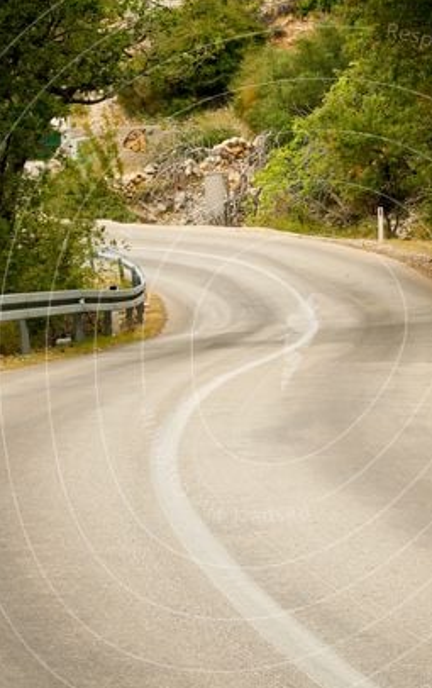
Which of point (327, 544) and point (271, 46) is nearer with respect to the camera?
point (327, 544)

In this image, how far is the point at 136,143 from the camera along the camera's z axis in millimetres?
66270

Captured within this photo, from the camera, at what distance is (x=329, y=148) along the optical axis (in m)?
48.6

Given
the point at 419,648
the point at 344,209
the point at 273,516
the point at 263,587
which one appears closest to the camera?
the point at 419,648

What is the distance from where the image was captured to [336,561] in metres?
7.94

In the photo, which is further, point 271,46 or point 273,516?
point 271,46

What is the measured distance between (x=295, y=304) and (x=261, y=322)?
10.1 ft

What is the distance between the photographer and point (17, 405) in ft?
52.5

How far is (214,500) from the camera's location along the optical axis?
9.81 metres

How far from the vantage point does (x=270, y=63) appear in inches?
2448

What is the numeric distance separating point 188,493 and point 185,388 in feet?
22.4

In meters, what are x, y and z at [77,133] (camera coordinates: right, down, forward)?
(-6.85, -10.42, 68.42)

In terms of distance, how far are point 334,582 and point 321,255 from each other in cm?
3534

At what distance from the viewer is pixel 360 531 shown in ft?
28.6

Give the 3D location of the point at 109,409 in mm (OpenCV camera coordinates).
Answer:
(-1173, 721, 15115)

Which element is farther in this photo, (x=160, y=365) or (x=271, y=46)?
(x=271, y=46)

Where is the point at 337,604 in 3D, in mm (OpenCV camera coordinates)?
(634, 1354, 7035)

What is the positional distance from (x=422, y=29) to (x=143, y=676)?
24825 mm

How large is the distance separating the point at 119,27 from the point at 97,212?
3739mm

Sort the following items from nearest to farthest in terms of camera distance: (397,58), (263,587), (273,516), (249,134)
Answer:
(263,587), (273,516), (397,58), (249,134)

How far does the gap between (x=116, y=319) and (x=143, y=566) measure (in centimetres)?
2176

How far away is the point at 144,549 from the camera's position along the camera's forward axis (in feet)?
27.3

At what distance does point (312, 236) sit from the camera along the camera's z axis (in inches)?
1951
